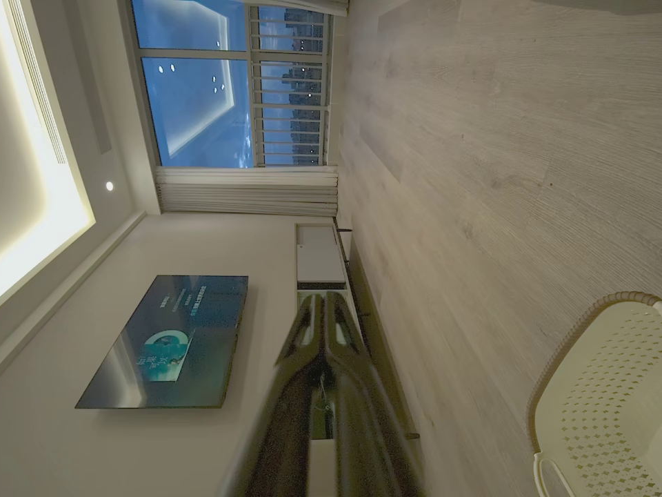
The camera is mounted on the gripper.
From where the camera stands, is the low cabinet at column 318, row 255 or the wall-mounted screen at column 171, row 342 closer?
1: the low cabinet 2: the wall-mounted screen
2
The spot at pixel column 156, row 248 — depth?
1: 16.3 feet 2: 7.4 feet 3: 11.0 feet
3
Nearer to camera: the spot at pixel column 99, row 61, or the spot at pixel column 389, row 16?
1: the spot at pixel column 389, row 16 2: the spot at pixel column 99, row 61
1
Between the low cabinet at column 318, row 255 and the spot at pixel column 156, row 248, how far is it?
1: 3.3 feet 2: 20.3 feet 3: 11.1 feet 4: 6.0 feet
4
